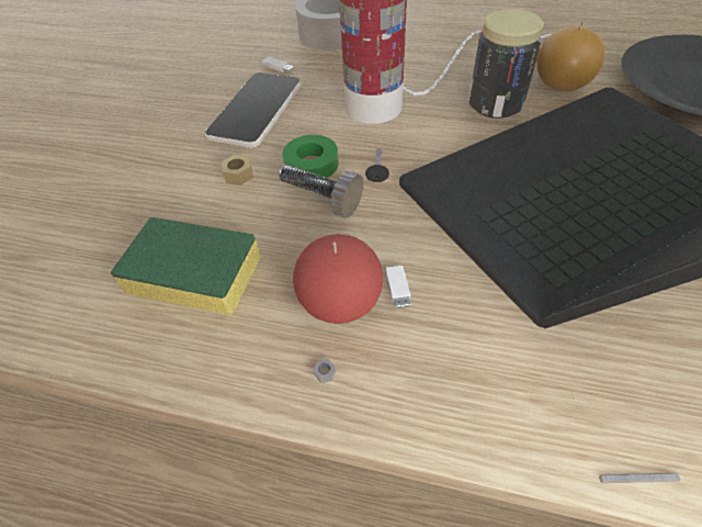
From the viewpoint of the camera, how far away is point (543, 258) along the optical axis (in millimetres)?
436

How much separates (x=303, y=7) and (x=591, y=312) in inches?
24.84

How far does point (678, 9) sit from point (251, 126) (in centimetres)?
72.6

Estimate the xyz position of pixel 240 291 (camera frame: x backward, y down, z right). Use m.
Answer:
(-0.435, 0.026, -0.103)

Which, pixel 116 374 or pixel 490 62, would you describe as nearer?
pixel 116 374

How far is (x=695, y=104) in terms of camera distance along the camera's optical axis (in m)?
0.592

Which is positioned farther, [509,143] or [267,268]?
[509,143]

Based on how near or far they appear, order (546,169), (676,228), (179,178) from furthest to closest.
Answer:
(179,178), (546,169), (676,228)

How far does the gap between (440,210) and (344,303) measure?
0.173 m

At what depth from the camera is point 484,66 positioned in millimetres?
556

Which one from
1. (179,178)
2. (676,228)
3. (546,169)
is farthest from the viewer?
(179,178)

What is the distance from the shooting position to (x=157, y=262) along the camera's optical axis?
0.428 m

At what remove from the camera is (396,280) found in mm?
434

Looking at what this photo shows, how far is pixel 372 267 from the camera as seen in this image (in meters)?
0.380

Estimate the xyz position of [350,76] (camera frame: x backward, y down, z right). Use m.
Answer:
(-0.568, -0.227, -0.001)

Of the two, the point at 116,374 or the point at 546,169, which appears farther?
the point at 546,169

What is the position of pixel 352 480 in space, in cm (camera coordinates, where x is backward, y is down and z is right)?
(-92.6, 42.9, 0.3)

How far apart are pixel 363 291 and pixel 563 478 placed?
0.195 m

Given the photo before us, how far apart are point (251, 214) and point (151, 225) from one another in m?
0.102

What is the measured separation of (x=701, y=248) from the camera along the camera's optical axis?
29.2 cm

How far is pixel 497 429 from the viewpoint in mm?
352

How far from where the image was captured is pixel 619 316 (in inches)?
16.09

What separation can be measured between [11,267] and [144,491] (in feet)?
2.105
